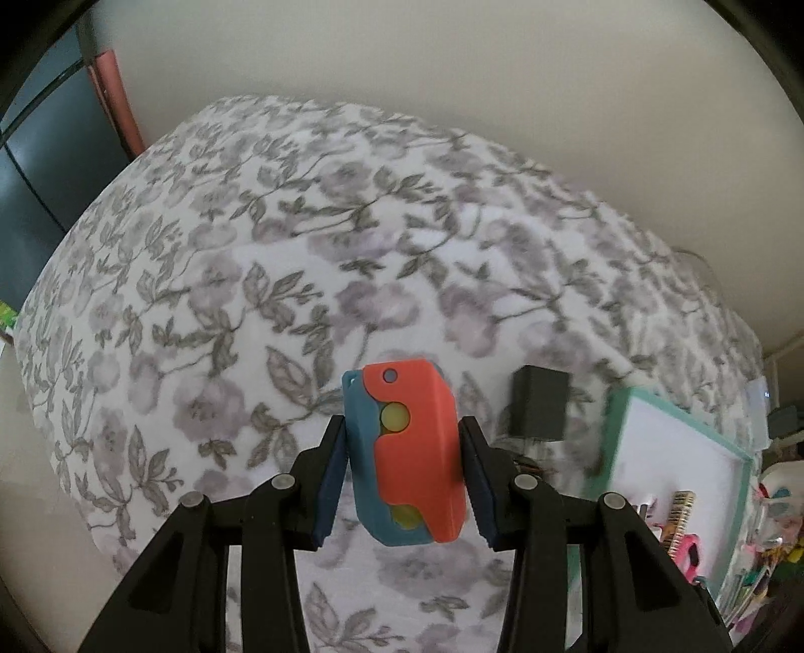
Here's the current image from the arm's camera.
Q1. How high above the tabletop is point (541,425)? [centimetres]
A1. Its height is 2.4 cm.

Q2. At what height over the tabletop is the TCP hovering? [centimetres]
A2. I'd estimate 8.9 cm.

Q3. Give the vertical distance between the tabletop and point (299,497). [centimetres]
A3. Its height is 13.6 cm.

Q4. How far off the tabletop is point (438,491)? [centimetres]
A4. It's 11.3 cm up.

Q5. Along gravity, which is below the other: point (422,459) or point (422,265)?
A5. It's point (422,265).

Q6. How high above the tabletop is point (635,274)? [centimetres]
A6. It's 0.0 cm up.

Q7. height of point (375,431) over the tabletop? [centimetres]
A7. It's 11.3 cm up.

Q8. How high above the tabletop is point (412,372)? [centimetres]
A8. It's 11.8 cm up.

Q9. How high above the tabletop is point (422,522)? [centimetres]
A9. It's 10.9 cm up.

